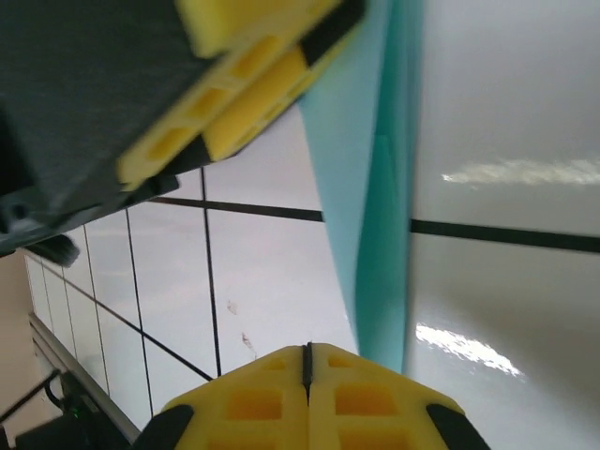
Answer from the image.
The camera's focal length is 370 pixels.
Judging by eye, the surface at (x=39, y=336) is 56.5 cm from the camera.
From the viewpoint of this photo, the surface at (x=50, y=223) is 7.2 cm away.
The distance between the camera and the surface at (x=307, y=154) comes out to 13.3 cm.
